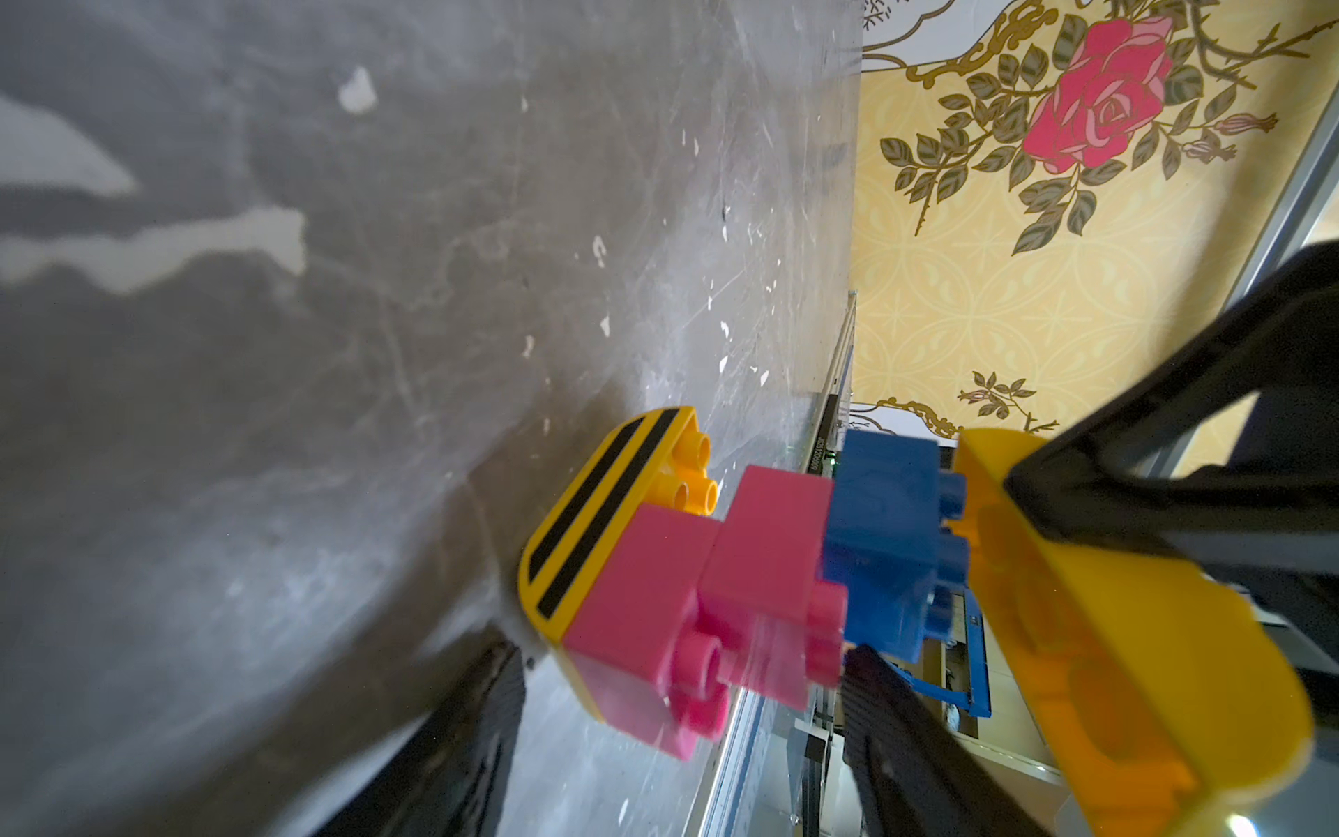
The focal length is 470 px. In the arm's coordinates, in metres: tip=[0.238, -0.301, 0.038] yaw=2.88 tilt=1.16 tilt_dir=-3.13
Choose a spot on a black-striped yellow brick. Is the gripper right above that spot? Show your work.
Black-striped yellow brick: at (602, 501)
Where the gripper would land: (673, 670)
Error right in the image: about 0.006 m, ignoring height (the point only appears left of the landing spot because of the viewpoint)
Error up in the image: about 0.028 m
Image right, in the arm's axes = (cos(yaw), sin(yaw)) = (cos(2.88), sin(2.88)) = (-0.966, 0.259)
Image up, in the arm's axes = (-sin(yaw), cos(yaw)) = (-0.259, -0.966)
Move = error right * image right + error up * image up = 0.006 * (-0.966, 0.259) + 0.028 * (-0.259, -0.966) = (-0.013, -0.025) m
New position = tip + move = (0.238, -0.301) + (-0.013, -0.025) = (0.225, -0.326) m
Distance to move = sqrt((-0.013)^2 + (-0.025)^2) = 0.028 m
Lined up (within 0.02 m)? 0.028 >= 0.02, so no
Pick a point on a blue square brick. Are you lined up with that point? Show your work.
Blue square brick: at (884, 536)
Where the gripper would land: (673, 670)
Error right in the image: about 0.014 m
Error up in the image: about 0.029 m
Image right, in the arm's axes = (cos(yaw), sin(yaw)) = (cos(2.88), sin(2.88)) = (-0.966, 0.259)
Image up, in the arm's axes = (-sin(yaw), cos(yaw)) = (-0.259, -0.966)
Move = error right * image right + error up * image up = 0.014 * (-0.966, 0.259) + 0.029 * (-0.259, -0.966) = (-0.021, -0.024) m
New position = tip + move = (0.238, -0.301) + (-0.021, -0.024) = (0.217, -0.325) m
Distance to move = sqrt((-0.021)^2 + (-0.024)^2) = 0.032 m
Lined up (within 0.02 m)? 0.032 >= 0.02, so no
